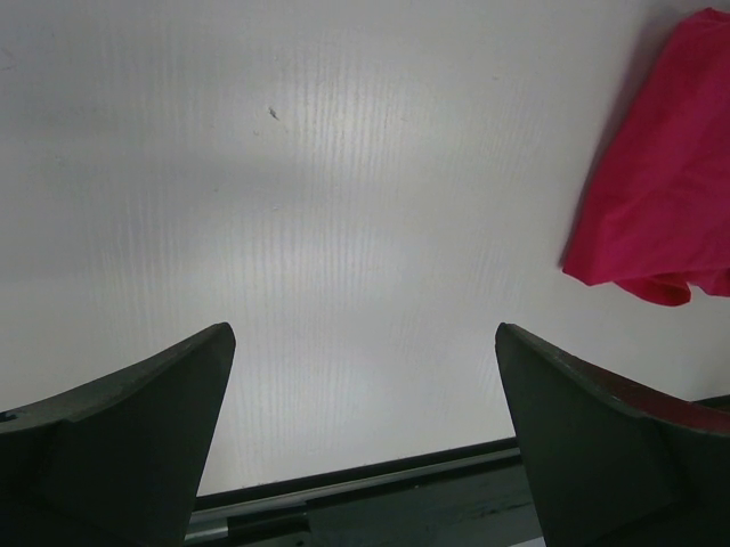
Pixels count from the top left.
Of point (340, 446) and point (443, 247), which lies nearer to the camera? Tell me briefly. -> Going with point (443, 247).
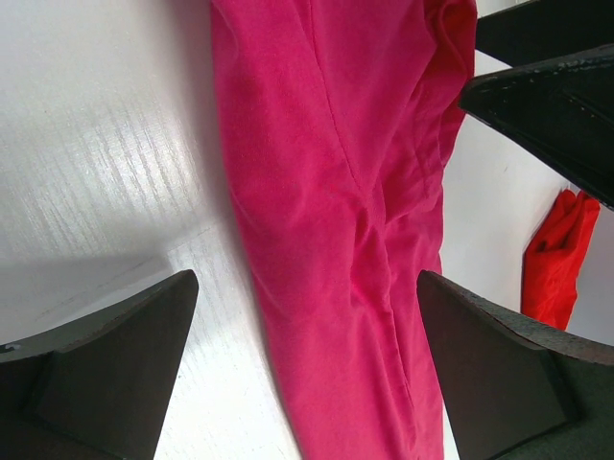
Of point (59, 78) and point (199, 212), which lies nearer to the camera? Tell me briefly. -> Going with point (59, 78).
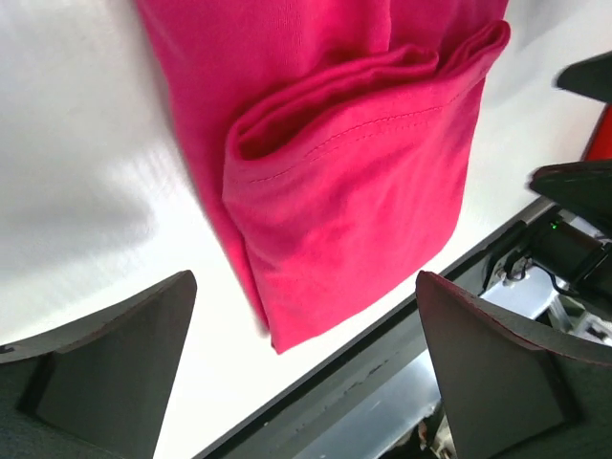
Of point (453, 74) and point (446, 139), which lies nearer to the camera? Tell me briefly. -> Going with point (453, 74).
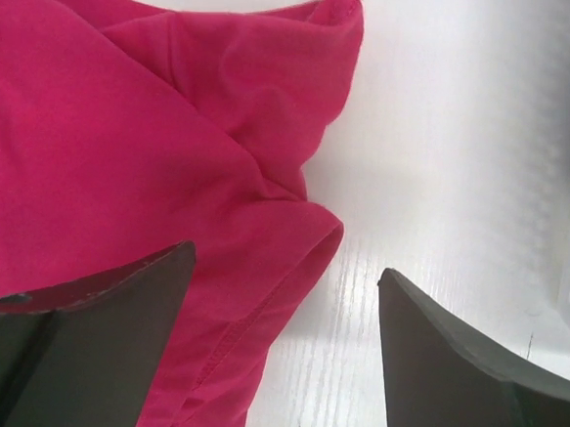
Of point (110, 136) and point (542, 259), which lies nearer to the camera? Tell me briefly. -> Going with point (110, 136).
